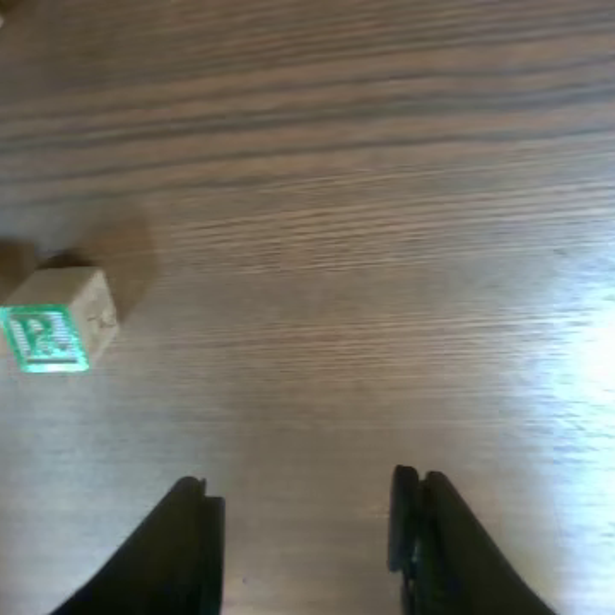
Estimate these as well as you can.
Prompt: How much distance separates the camera from the wooden block at column 58, row 315 in metres? No need to be exact.
Response: roughly 0.20m

Prompt: What gripper opening do I need for the wooden block at column 58, row 315 in metres? No need to be exact.
Response: roughly 0.04m

